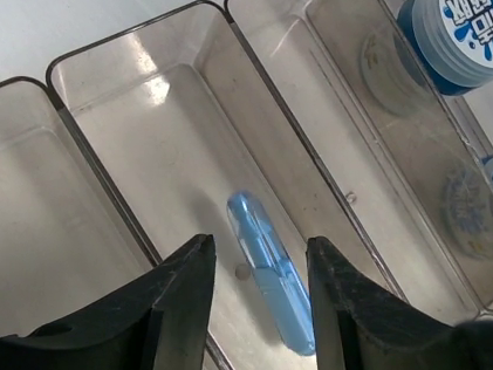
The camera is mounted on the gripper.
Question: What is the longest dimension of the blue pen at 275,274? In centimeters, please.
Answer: 8.9

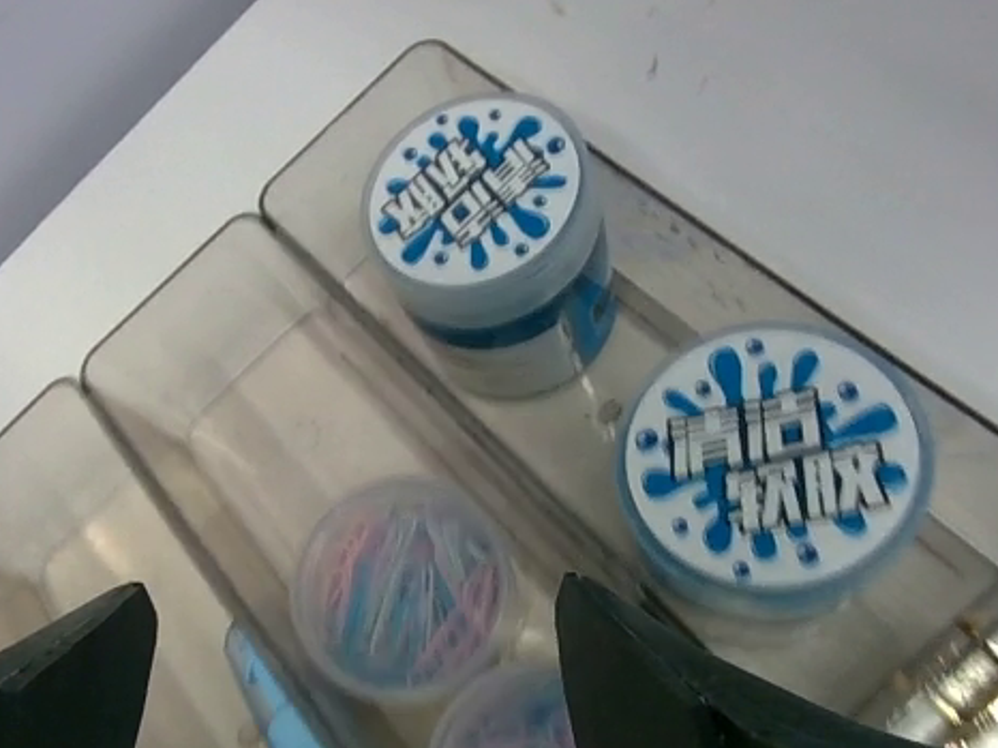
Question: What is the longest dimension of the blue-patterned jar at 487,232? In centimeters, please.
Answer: 9.1

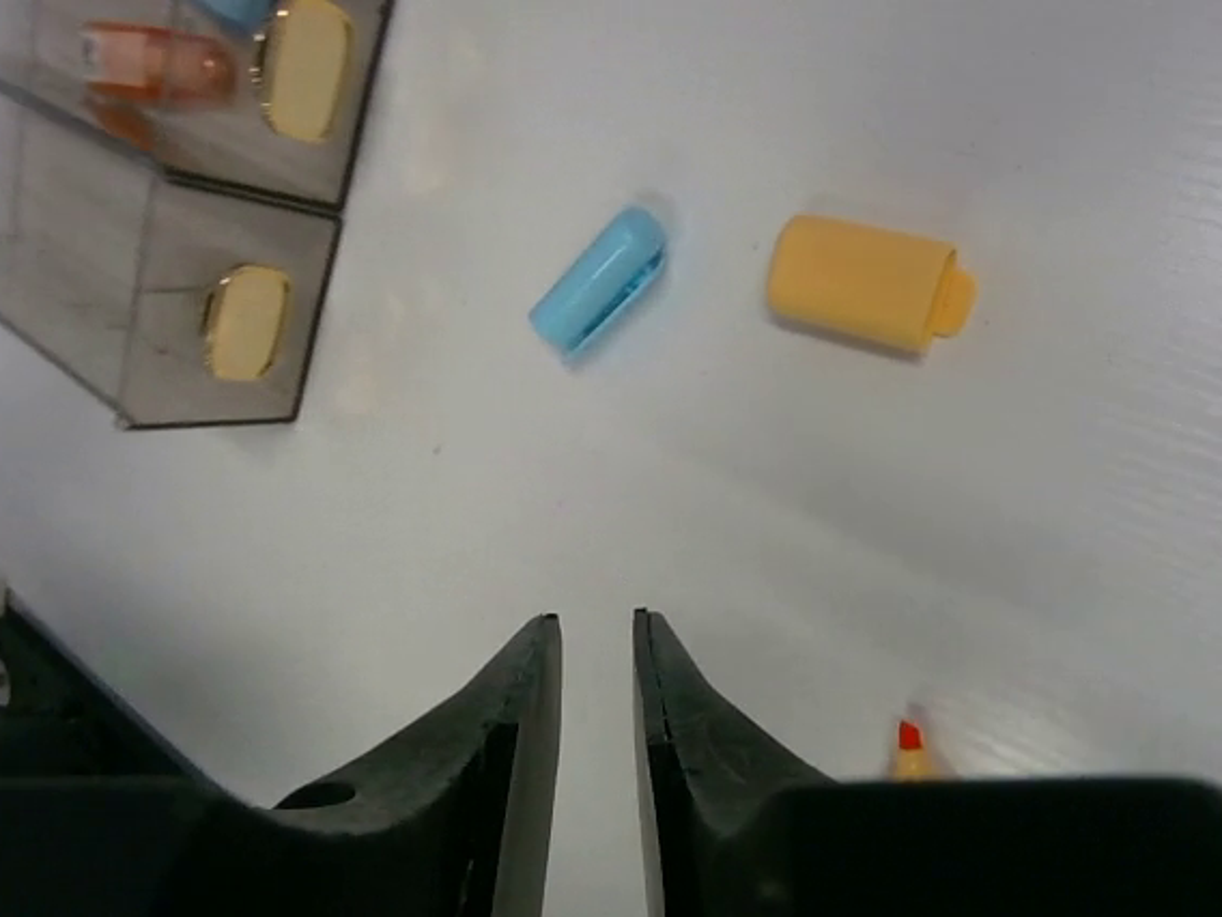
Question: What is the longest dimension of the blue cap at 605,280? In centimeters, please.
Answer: 4.2

